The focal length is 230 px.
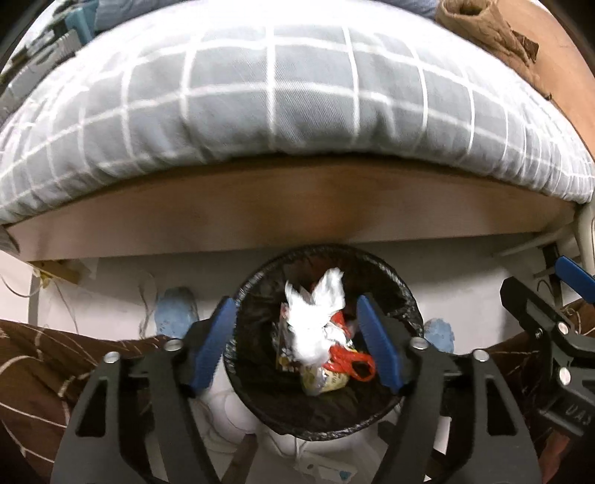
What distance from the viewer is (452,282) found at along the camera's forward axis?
1.834ft

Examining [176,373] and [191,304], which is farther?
[191,304]

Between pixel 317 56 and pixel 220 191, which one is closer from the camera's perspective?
pixel 317 56

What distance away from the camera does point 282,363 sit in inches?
16.31

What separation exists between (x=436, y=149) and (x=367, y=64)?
0.074 meters

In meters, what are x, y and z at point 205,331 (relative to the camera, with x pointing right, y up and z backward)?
(-0.036, -0.035, -0.082)

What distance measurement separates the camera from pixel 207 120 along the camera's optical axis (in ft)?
0.346

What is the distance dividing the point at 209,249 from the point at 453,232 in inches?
15.52

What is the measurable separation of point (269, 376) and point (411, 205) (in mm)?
337

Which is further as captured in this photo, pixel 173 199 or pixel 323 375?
pixel 323 375

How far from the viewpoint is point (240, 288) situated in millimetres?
296

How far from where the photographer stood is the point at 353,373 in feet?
1.073

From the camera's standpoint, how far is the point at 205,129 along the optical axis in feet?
0.356

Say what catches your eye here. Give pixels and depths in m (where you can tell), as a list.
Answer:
- blurred white tissue (316,328)
- red plastic bag (350,363): 0.337 m
- black liner (405,298): 0.298 m

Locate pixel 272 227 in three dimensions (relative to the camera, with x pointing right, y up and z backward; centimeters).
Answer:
(-2.7, 2.0, -26.7)

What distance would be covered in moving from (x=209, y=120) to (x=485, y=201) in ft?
1.078

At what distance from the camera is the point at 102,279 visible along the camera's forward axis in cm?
53.7

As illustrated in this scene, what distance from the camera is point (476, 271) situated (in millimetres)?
575
